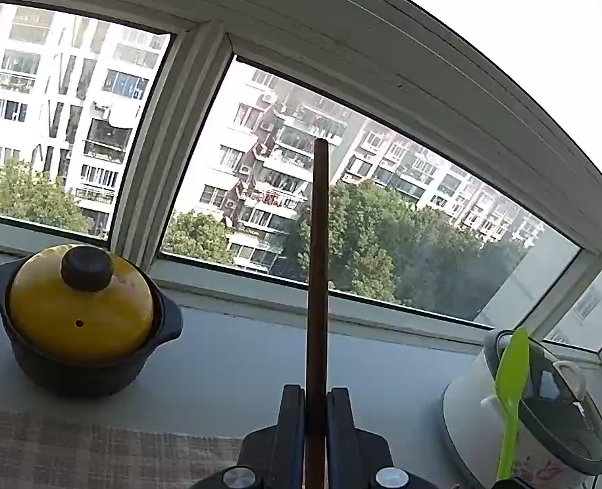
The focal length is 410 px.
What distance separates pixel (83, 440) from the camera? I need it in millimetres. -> The z-distance from the camera to pixel (83, 440) is 294 millimetres.
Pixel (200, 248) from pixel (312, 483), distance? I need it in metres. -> The distance separating pixel (200, 248) and pixel (312, 483) is roughly 0.471 metres.
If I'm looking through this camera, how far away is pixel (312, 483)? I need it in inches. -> Pixel (312, 483) appears at a camera distance of 4.5 inches.
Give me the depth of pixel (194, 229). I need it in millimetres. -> The depth of pixel (194, 229) is 536 millimetres.
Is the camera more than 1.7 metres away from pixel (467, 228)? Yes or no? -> No.
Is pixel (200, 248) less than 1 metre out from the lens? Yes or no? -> Yes.
